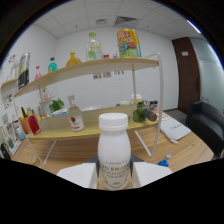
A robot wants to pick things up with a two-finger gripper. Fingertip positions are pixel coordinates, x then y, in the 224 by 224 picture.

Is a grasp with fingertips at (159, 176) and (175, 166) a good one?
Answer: No

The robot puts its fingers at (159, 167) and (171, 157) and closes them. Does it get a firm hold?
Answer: Yes

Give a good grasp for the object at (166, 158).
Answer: [[159, 159], [170, 163]]

